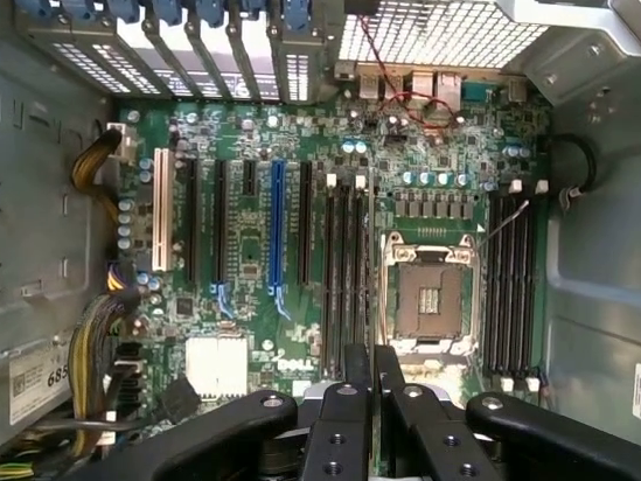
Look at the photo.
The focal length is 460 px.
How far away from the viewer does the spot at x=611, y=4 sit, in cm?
21.2cm

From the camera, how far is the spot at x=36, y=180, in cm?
25.0cm

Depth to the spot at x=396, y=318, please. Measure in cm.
34.4cm

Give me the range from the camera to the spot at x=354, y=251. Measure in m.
0.342m

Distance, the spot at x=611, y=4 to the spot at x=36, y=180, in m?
0.302m

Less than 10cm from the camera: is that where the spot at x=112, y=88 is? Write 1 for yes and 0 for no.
0

